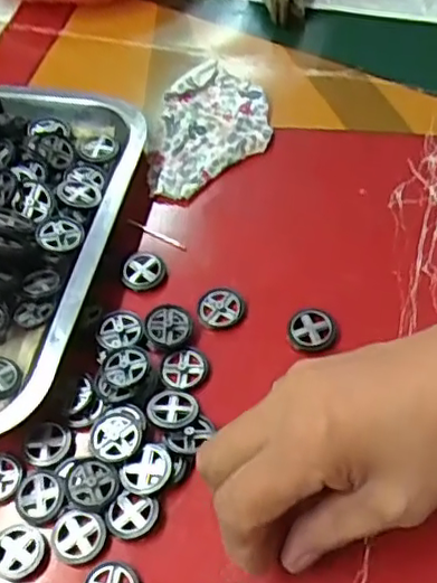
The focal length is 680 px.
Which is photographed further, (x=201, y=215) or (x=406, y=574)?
(x=201, y=215)

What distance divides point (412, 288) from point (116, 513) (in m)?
0.209

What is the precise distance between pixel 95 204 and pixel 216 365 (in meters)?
0.130

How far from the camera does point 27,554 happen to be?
0.324 meters

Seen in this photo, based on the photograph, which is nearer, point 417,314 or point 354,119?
point 417,314

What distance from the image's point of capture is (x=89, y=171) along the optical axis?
0.454m

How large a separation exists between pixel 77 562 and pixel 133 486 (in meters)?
0.045

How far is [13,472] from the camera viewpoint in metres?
0.352

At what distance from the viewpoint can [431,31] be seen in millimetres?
520

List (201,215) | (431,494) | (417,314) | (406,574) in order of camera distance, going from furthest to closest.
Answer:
1. (201,215)
2. (417,314)
3. (406,574)
4. (431,494)

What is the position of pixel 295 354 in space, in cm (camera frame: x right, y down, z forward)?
(4.3, 3.5, 37.9)

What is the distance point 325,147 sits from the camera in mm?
464

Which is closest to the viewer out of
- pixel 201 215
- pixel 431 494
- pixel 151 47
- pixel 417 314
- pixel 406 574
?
pixel 431 494

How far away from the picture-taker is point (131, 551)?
0.324 metres

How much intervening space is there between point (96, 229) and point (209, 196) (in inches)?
3.05

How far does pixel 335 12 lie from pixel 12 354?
350 millimetres

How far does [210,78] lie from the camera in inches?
19.71

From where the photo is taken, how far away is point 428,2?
509mm

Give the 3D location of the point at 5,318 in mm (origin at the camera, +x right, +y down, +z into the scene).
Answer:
(-121, 16, 386)

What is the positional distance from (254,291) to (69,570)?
0.608 feet

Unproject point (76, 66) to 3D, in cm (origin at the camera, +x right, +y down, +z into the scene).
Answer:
(-11.3, -17.6, 56.5)

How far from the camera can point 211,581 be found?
31.3 cm
